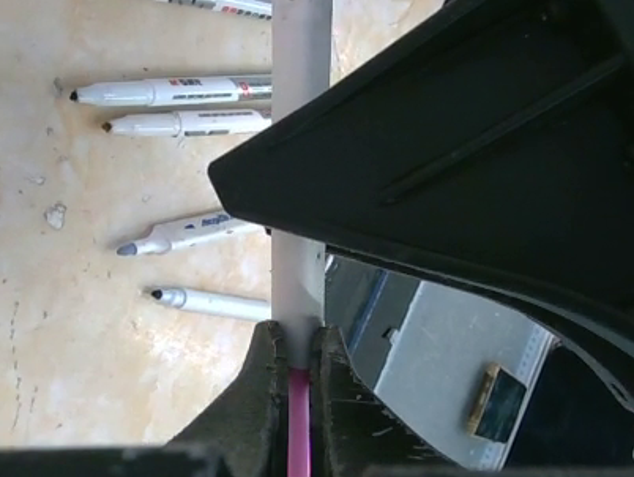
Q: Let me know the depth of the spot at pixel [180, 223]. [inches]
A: Estimated at 9.9 inches.
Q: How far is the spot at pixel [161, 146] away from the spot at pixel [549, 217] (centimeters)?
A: Looks like 16.8 centimeters.
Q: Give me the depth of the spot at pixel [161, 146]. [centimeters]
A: I'd estimate 24.3 centimeters.
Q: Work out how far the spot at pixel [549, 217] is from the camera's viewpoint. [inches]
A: 4.5 inches or so.
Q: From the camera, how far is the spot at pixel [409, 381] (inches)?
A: It's roughly 19.2 inches from the lens.
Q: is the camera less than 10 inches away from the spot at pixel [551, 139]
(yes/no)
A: Yes.
